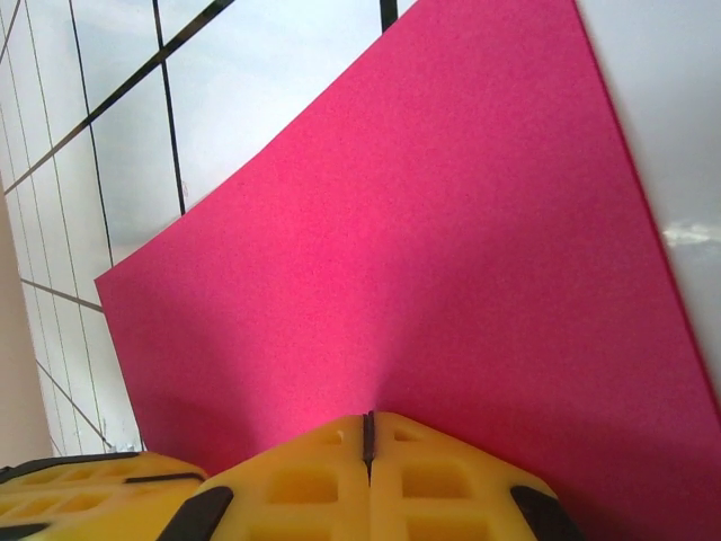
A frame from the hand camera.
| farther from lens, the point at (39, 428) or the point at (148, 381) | the point at (39, 428) |
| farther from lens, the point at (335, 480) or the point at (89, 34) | the point at (89, 34) |
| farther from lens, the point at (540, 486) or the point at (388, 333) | the point at (388, 333) |
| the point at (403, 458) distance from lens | 71 mm |
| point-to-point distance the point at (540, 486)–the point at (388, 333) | 37 mm |
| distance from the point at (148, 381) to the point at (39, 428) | 505 mm |
